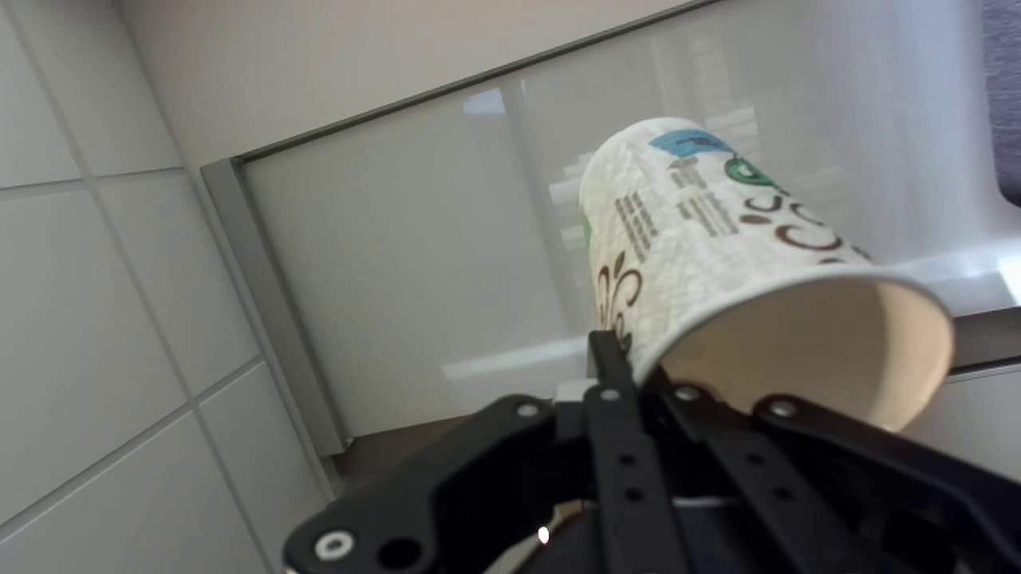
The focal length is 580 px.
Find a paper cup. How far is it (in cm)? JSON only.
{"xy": [689, 252], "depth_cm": 14.4}
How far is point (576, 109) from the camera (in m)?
1.338
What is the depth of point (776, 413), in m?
0.119
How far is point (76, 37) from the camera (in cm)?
121.0
